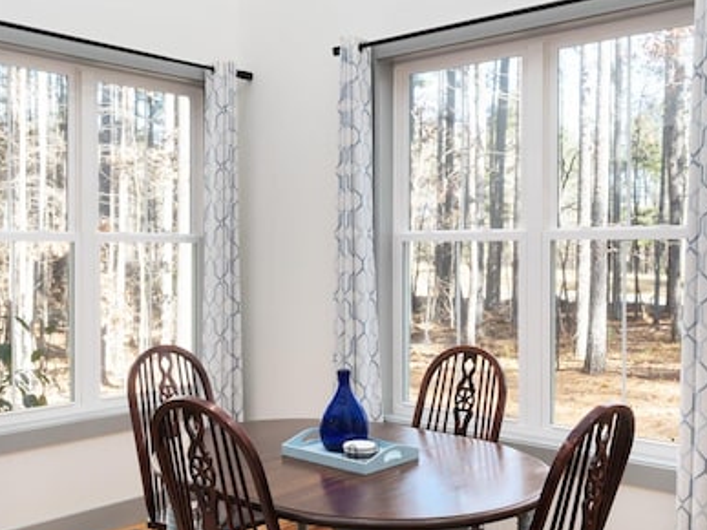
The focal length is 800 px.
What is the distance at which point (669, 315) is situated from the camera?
129 inches

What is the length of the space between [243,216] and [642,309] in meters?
2.21

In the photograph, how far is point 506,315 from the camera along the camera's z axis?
370cm

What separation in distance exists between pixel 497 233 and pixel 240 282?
1.47 m

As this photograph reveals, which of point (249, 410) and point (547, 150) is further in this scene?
point (249, 410)

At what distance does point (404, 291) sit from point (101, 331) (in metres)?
1.56

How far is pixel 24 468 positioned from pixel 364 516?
2262 mm

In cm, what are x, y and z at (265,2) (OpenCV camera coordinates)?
(-49, -145, 445)

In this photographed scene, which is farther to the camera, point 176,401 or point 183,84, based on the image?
point 183,84

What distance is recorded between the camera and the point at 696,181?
9.54 feet

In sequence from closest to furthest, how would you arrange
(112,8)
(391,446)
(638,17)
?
(391,446)
(638,17)
(112,8)

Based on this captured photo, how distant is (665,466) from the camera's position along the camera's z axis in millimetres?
3141

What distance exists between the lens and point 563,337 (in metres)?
3.54

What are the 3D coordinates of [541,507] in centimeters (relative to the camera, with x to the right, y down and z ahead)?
(43, 56, 189)

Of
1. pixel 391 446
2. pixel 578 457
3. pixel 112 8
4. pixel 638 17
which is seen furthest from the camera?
pixel 112 8

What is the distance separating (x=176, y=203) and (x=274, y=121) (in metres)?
0.71

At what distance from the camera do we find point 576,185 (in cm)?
350

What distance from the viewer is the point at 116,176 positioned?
163 inches

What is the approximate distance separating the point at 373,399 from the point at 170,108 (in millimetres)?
1957

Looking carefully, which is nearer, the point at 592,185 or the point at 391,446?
the point at 391,446

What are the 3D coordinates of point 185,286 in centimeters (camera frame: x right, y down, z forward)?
(-95, 12, 448)

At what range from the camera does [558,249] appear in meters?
3.54

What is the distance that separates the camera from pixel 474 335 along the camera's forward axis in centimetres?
380
